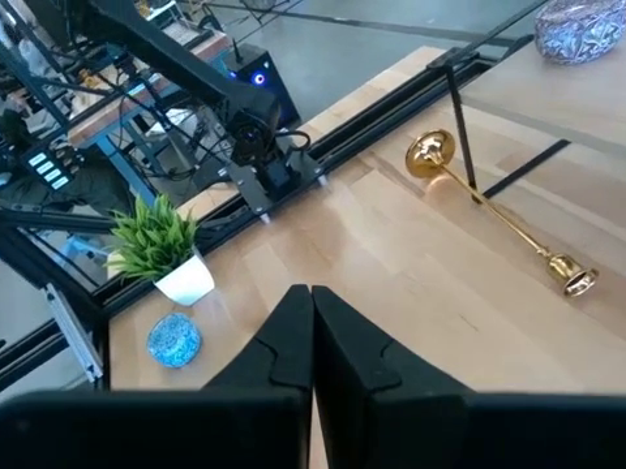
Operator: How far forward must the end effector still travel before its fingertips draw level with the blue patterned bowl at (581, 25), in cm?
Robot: 27 cm
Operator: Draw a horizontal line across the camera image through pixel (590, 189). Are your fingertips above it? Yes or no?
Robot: no
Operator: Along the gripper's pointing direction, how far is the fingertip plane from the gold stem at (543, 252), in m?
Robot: 0.27 m
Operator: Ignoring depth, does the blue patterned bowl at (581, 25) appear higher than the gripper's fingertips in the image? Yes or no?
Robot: yes
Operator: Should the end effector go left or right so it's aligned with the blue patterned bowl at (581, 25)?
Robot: right
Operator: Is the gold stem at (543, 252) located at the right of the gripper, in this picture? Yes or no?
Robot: yes
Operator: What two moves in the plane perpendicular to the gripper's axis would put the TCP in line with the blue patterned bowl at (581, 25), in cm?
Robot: 23 cm right and 9 cm up
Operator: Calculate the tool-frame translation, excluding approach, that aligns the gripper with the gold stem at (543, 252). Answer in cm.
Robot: 25 cm right and 10 cm down
